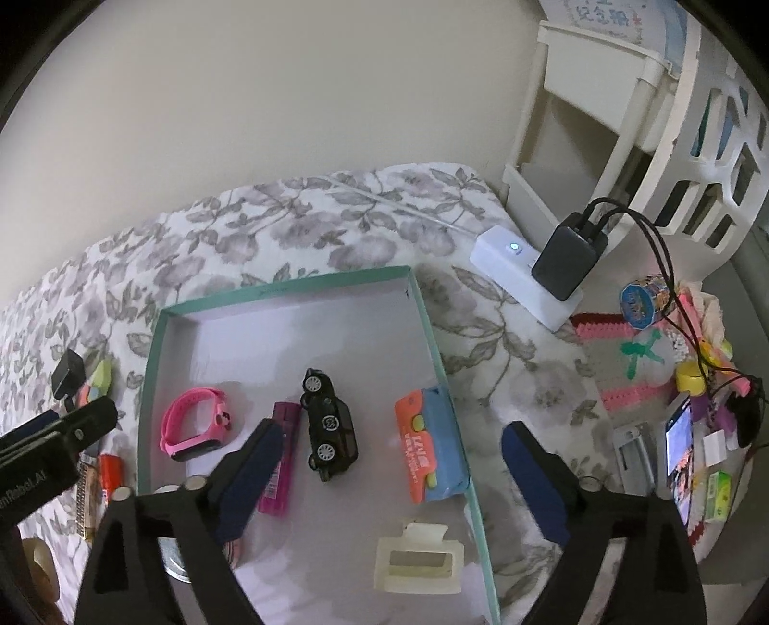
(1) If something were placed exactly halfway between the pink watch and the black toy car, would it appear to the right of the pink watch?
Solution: yes
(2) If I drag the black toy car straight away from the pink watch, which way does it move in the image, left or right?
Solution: right
